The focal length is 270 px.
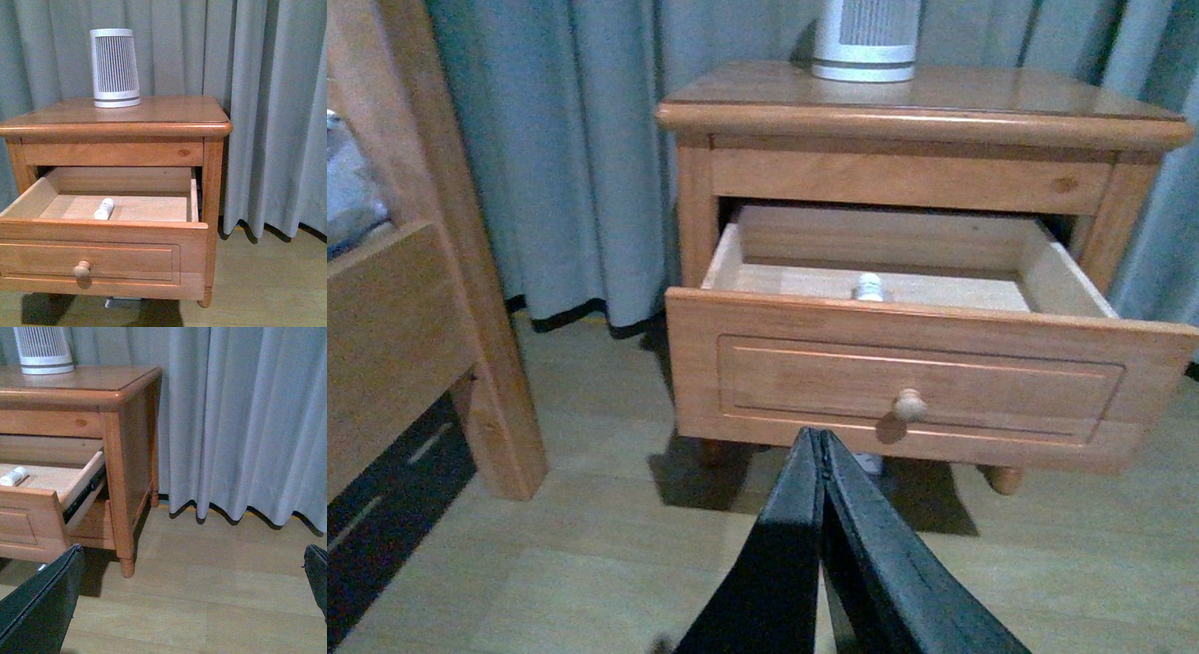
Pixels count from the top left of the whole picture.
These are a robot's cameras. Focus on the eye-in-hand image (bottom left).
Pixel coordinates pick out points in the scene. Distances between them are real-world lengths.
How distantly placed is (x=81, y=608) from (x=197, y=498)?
541mm

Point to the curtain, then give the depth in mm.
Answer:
[272, 416], 782 mm

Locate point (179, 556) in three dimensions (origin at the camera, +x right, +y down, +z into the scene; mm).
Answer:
(52, 204, 839)

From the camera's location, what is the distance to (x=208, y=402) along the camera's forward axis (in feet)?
2.568

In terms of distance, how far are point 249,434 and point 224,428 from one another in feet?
0.301

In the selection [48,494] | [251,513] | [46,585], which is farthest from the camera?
[251,513]

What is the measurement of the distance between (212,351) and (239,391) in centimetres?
13.8

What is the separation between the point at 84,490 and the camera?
0.491m

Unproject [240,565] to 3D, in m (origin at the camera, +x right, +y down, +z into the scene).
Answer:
(0.233, 0.225, 0.806)

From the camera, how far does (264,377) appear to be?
0.704 metres

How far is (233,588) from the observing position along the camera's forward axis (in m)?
0.731

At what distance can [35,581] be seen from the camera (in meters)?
0.078

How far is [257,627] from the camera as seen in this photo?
0.634 metres

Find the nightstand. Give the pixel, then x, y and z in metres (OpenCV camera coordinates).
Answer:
(116, 395), at (-0.081, -0.166, 0.476)

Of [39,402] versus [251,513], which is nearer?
[39,402]

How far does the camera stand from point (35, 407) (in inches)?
20.50

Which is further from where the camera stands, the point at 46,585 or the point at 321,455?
the point at 321,455

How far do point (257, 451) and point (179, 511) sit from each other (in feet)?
1.224

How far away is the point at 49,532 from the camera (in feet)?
1.295
